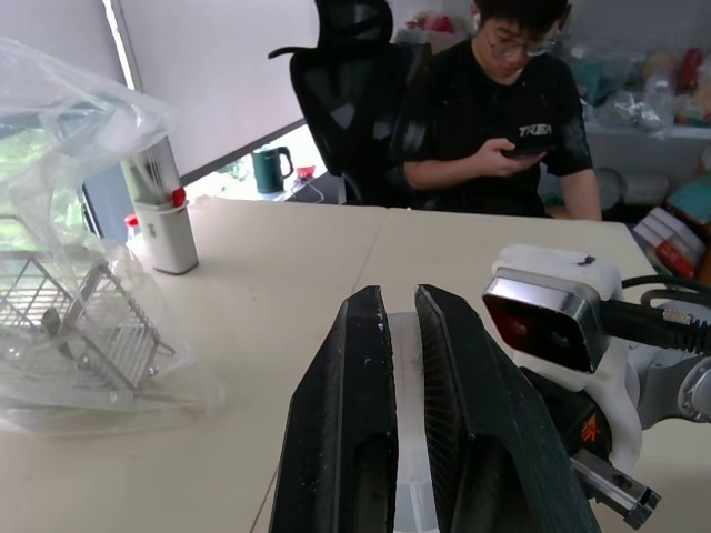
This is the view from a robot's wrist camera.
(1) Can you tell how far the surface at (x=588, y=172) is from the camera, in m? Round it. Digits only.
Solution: 1.05
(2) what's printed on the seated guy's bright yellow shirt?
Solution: his shirt is actually black, with some light lettering on the chest.
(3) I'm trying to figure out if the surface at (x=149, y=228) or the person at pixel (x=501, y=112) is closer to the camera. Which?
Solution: surface at (x=149, y=228)
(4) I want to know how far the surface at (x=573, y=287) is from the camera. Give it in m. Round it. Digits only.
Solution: 0.15
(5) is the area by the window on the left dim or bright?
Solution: bright, a bit washed out
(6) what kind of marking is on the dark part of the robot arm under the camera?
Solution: a small orange-red logo
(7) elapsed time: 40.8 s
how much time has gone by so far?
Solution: 40.8 seconds
